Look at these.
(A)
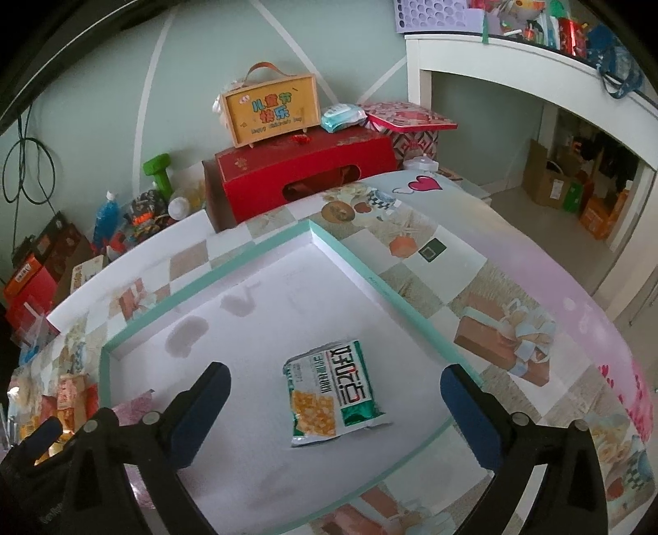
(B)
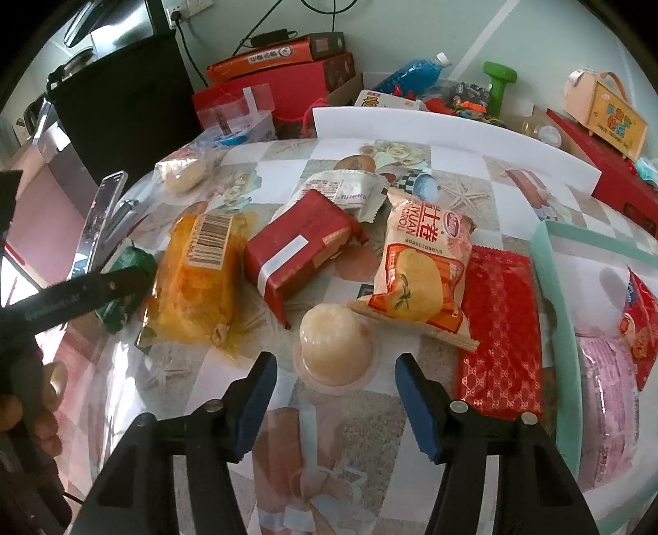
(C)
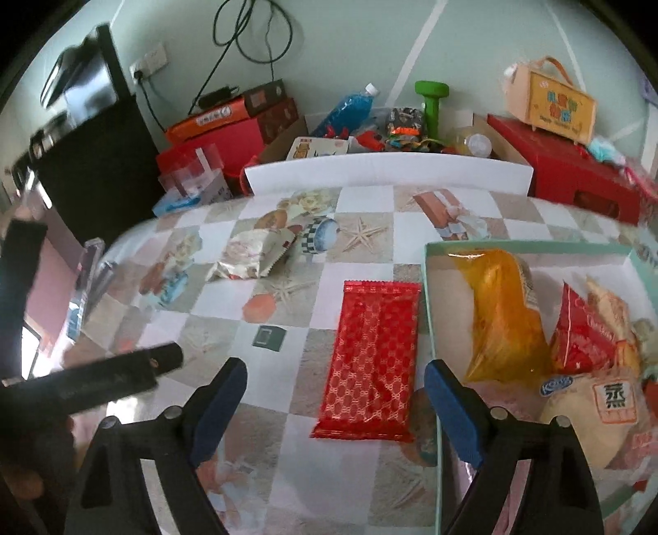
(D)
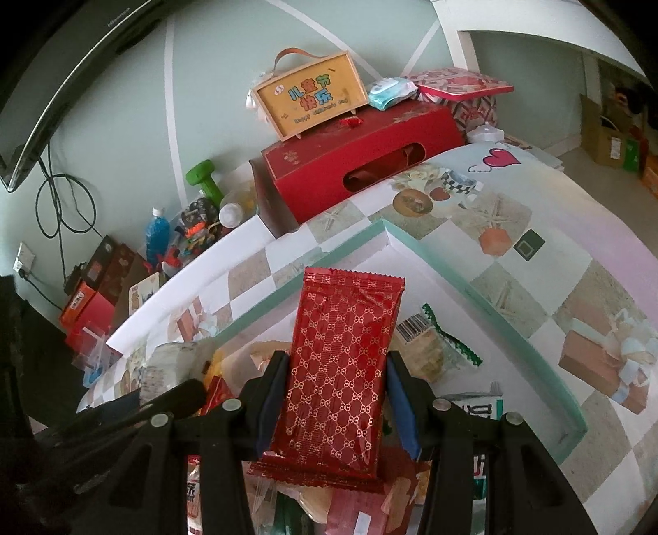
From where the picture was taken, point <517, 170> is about 22cm away.
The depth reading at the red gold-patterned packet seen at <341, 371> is 11cm.
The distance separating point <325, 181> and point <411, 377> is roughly 33cm.
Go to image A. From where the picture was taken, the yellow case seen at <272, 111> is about 43cm away.
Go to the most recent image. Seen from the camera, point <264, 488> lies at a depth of 10cm.
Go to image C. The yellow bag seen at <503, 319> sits 12cm from the camera.
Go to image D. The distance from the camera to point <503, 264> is 17cm.
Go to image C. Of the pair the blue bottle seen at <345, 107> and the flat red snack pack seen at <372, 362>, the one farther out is the blue bottle.
